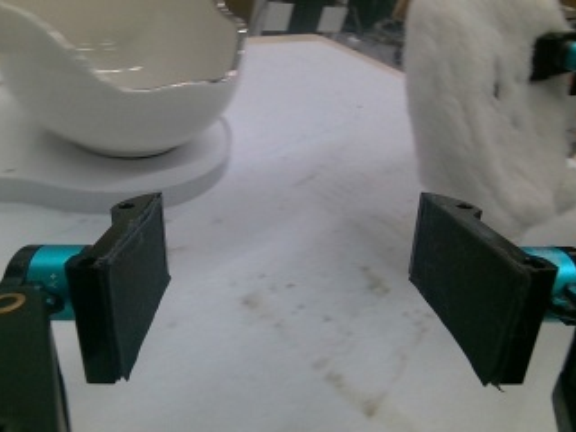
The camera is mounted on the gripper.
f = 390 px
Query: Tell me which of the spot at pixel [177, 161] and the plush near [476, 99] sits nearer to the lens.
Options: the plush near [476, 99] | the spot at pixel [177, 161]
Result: the plush near [476, 99]
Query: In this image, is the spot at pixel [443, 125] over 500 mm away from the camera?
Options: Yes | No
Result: No
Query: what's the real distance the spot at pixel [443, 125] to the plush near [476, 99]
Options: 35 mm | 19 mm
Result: 19 mm
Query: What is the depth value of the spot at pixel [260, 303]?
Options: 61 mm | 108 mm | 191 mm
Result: 191 mm
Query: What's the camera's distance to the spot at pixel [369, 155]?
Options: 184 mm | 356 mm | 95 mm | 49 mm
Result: 356 mm
